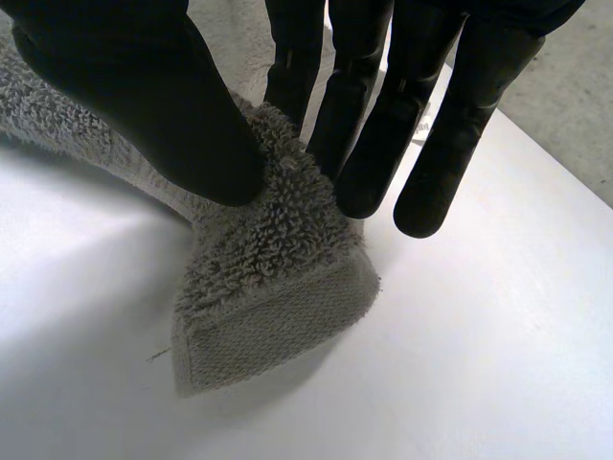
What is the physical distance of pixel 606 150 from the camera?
1.667 ft

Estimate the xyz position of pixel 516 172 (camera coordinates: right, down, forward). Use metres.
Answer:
(0.267, -0.069, 0.468)

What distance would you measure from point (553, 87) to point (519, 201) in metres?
0.218

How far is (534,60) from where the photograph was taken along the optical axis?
1.718 feet

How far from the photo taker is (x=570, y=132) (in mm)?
526

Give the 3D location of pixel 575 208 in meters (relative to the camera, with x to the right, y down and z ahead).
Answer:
(0.341, -0.023, 0.469)

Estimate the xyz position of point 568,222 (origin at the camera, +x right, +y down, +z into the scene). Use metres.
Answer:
(0.312, -0.005, 0.439)

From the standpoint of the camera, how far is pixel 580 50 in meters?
0.490

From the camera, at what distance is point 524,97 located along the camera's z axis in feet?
1.790

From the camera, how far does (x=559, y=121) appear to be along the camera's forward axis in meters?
0.529

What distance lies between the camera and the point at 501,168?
0.458m

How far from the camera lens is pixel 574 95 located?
50.9 centimetres

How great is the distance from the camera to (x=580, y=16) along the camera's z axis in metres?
0.480
